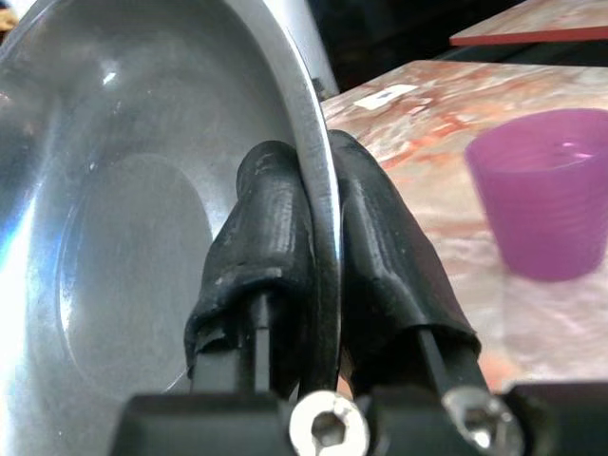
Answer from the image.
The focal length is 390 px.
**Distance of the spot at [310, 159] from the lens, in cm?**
6.8 centimetres.

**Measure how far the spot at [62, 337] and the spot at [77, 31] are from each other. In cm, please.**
12.2 centimetres.

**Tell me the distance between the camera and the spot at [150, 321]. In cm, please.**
13.4 centimetres.

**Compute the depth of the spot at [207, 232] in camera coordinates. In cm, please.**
12.3 centimetres.

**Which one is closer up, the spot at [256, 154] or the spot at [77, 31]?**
The spot at [256, 154].

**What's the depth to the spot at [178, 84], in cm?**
13.9 centimetres.

